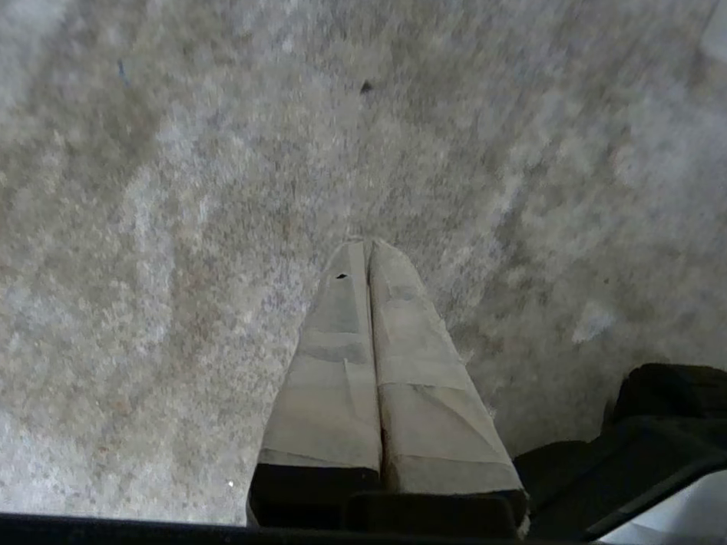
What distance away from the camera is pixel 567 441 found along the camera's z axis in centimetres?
53.3

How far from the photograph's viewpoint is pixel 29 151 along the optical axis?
497 millimetres

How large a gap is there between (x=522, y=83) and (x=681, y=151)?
178 mm

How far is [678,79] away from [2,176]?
705mm

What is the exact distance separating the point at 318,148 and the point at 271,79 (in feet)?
0.276

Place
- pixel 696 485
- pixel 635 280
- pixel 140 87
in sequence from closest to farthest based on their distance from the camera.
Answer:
pixel 696 485 → pixel 140 87 → pixel 635 280

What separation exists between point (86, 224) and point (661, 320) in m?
0.624

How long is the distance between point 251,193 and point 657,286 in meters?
0.440

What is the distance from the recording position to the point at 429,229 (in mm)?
533

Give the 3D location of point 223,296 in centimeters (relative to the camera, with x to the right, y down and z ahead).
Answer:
(-15.3, 2.6, 52.7)

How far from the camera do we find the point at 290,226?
52.3 cm

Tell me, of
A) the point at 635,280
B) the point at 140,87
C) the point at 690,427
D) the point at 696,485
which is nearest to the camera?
the point at 696,485

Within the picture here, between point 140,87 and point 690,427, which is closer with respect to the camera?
point 690,427

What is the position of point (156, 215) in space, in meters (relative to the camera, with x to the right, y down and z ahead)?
(-0.220, -0.061, 0.513)

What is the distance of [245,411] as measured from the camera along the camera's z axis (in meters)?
0.544

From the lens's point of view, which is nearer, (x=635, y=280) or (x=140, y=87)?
(x=140, y=87)

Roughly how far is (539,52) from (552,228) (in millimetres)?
177

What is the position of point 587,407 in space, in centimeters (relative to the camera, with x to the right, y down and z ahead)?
(24.4, 14.9, 56.8)

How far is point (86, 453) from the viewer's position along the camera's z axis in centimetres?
54.0

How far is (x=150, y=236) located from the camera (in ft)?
1.690

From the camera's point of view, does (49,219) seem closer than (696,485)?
No

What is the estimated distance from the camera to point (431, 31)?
50.9 cm

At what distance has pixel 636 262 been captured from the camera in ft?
1.807
